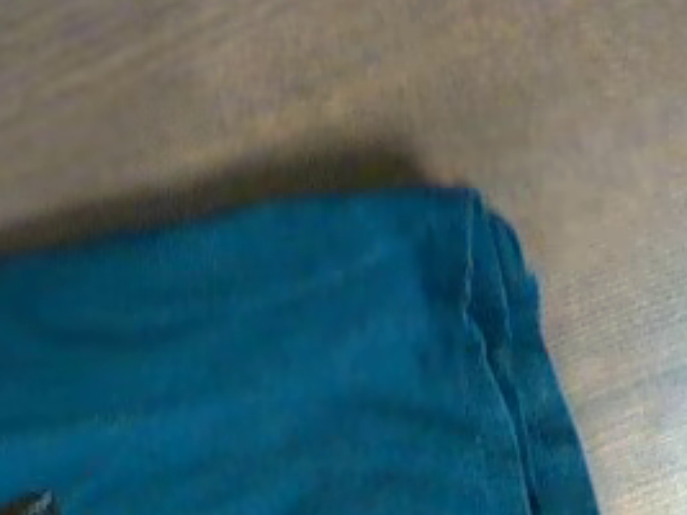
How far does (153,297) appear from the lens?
0.936ft

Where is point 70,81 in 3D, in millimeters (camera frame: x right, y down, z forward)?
(-90, -59, 293)

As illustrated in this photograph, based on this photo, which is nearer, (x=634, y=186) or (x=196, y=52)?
(x=634, y=186)

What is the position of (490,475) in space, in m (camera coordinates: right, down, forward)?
(0.048, 0.071, 0.270)

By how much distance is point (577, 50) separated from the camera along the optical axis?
0.265 m

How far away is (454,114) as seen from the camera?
0.272 meters

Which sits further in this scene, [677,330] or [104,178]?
[104,178]

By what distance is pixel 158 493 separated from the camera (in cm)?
28.7

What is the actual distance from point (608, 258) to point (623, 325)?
23 mm

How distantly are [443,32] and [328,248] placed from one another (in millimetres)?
81

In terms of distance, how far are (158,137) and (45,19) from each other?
56mm

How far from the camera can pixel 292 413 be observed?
0.915 feet

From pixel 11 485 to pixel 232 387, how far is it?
0.081 metres

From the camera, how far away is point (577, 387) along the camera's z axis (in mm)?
268

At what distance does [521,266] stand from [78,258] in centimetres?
14.6

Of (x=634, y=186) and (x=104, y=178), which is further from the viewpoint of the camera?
(x=104, y=178)

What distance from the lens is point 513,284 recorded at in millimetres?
266

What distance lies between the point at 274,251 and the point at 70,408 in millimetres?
85

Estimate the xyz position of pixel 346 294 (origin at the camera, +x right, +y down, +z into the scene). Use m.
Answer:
(0.002, 0.012, 0.273)

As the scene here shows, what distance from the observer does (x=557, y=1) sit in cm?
26.5

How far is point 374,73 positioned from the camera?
0.906 ft
